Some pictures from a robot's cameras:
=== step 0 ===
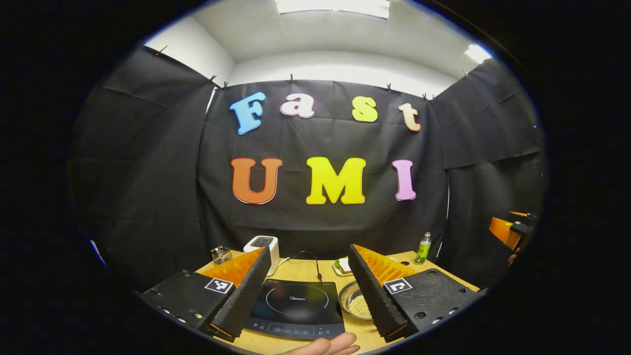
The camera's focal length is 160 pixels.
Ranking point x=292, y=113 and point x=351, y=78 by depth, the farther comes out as point x=351, y=78.
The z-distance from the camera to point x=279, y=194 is 0.838 metres.
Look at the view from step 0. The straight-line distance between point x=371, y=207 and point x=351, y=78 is 1.176 metres.
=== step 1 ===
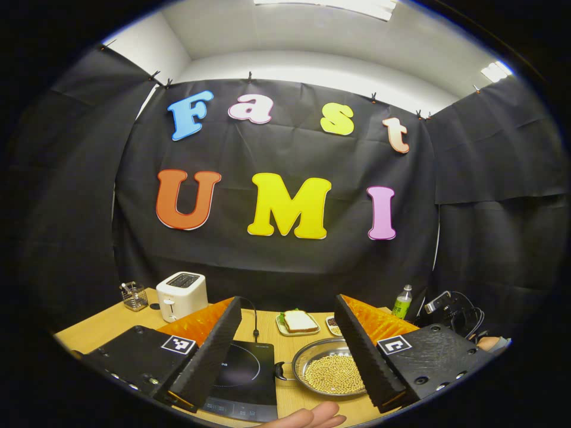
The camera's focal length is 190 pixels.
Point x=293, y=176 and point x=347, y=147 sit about 0.319 metres from each other.
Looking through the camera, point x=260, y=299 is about 0.727 metres away.
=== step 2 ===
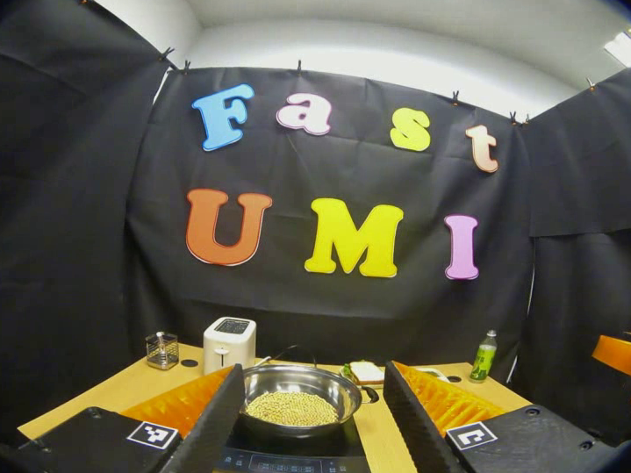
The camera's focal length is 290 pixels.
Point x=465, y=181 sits 1.007 metres from the camera.
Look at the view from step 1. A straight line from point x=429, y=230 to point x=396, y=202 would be 0.283 metres long.
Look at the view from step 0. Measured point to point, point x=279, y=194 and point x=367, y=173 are 0.509 metres apart.
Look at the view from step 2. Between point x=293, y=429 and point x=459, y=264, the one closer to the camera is point x=293, y=429.
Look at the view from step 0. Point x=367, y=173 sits 0.855 metres from the camera.
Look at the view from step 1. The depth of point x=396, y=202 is 0.805 metres.
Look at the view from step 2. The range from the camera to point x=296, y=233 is 0.959 metres.
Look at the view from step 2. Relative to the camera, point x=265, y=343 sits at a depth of 0.896 metres.
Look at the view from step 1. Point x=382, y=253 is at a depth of 0.772 metres.
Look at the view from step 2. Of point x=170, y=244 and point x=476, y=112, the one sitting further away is point x=476, y=112.
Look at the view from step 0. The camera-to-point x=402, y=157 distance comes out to 0.863 metres.
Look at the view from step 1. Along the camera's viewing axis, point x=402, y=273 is 0.759 metres out.
